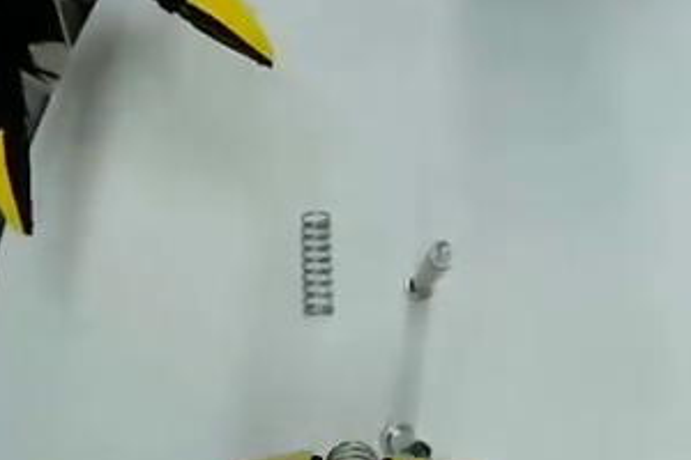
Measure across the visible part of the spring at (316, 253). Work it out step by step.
Physical span ~ 5.5 cm
Endpoints: (315, 212), (319, 315)
Span in pixels = sqrt((319 - 315)**2 + (315 - 212)**2) = 103 px
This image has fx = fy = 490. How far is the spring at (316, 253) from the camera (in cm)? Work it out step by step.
Distance = focal length * physical span / span in pixels = 490 * 5.5 / 103 = 26.2 cm
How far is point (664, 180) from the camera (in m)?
0.274
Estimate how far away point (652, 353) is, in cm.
24.0
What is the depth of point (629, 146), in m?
0.280
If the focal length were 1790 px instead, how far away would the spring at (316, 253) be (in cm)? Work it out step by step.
Distance = focal length * physical span / span in pixels = 1790 * 5.5 / 103 = 95.6 cm
